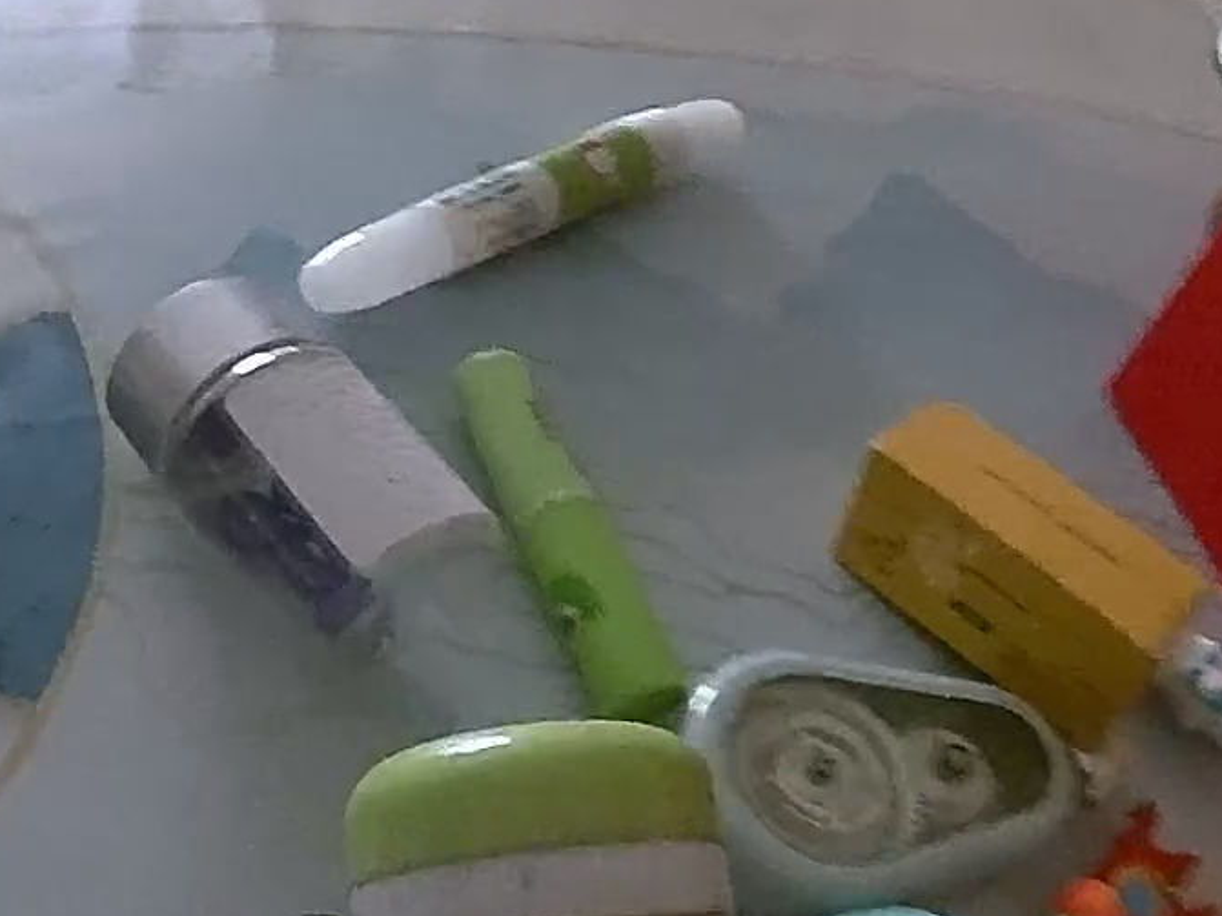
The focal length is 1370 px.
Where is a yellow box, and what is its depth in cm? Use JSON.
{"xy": [980, 547], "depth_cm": 24.8}
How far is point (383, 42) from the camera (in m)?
0.347
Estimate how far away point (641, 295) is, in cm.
31.1
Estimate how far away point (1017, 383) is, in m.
0.334
